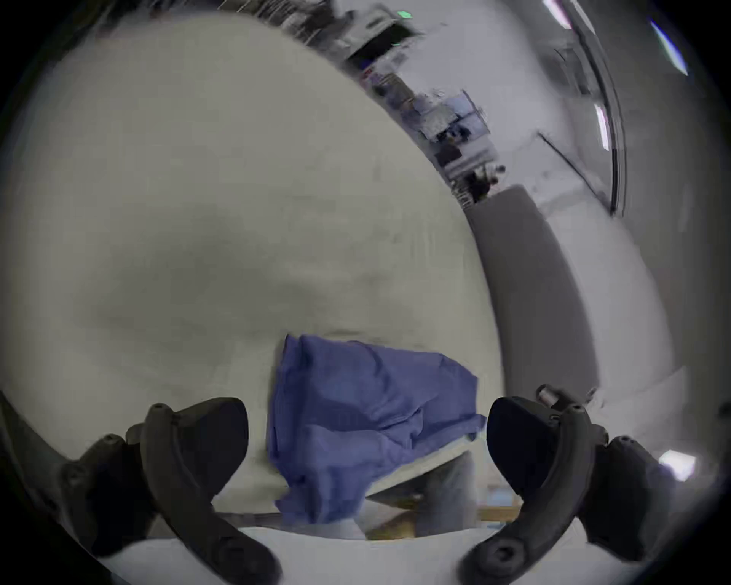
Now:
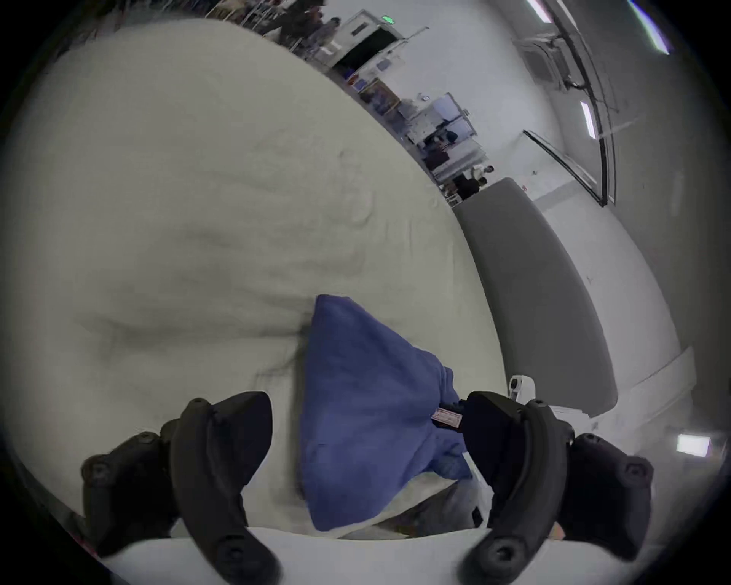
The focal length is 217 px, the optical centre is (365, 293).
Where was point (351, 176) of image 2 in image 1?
[386, 191]
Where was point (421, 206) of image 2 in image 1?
[439, 213]
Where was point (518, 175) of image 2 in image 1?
[529, 176]
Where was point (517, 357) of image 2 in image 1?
[514, 357]
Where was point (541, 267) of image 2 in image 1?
[544, 275]
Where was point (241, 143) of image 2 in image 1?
[303, 163]
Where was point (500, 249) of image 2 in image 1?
[507, 255]
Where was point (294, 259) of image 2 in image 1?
[356, 273]
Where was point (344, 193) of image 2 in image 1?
[383, 210]
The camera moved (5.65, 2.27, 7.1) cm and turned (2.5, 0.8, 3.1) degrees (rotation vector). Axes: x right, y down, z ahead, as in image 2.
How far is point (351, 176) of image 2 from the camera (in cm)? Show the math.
In image 1: (386, 191)
Lens distortion: too large to triangulate
Estimated depth ≈ 39.3 cm
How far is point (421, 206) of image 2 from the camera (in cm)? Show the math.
In image 1: (439, 213)
Lens distortion: small
Without the rotation = (439, 213) rotated by (-2.5, -0.8, -3.1) degrees = (430, 220)
Disparity in y = 220 - 206 = 14 px
Pixels from centre = 220 - 293 = -73 px
Depth = (focal length * move down - pixels from centre * move ahead) / disparity = (217 * 2.27 - (-73) * 7.1) / 14 = (492.59 - (-518.3)) / 14 = 1010.89 / 14 = 72.2 cm
